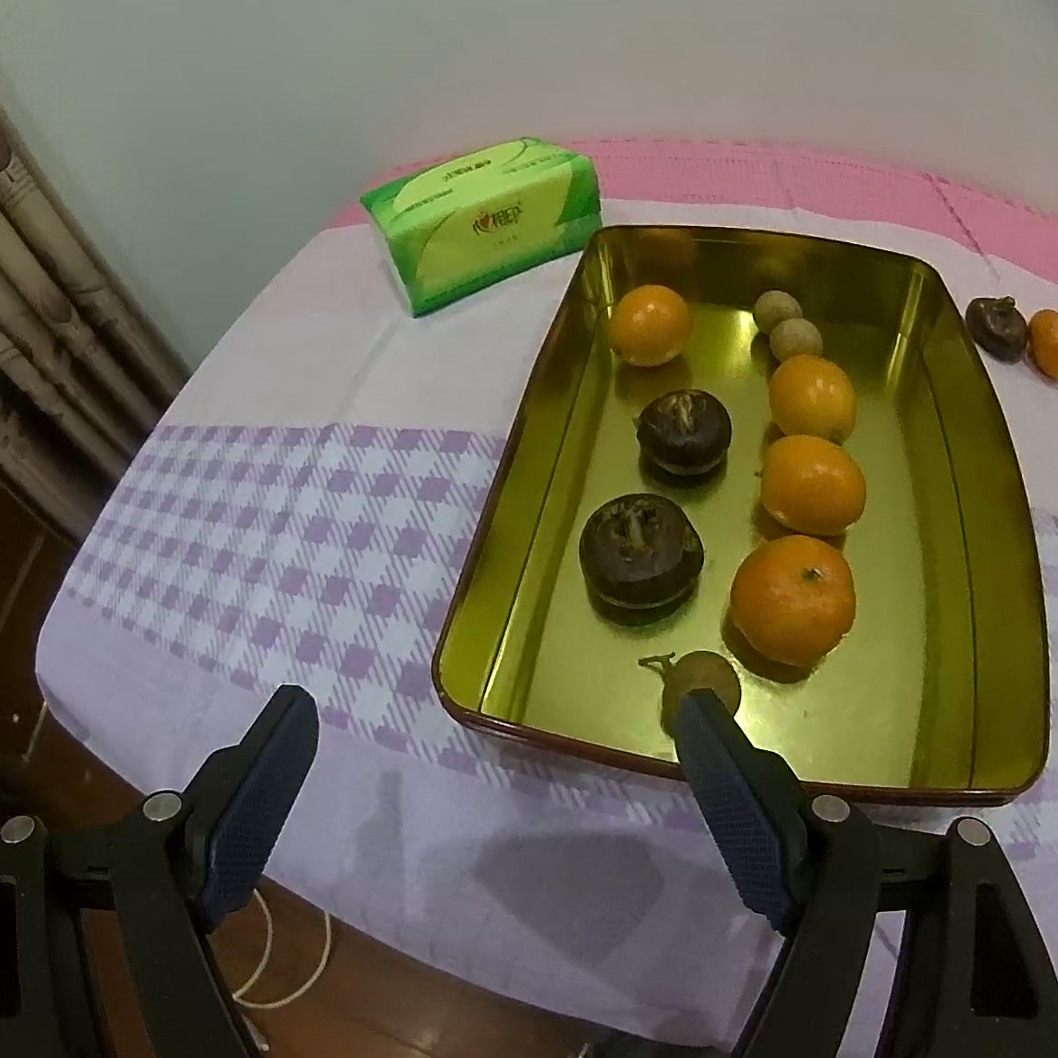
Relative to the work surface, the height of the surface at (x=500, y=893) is 0 cm.
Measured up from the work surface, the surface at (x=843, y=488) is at 3 cm.
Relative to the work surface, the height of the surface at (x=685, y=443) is 2 cm.
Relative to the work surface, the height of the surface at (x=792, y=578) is 3 cm.
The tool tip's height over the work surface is 5 cm.
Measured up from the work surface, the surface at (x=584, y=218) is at 2 cm.
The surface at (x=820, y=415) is 3 cm above the work surface.
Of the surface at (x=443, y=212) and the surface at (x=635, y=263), the surface at (x=635, y=263) is lower.
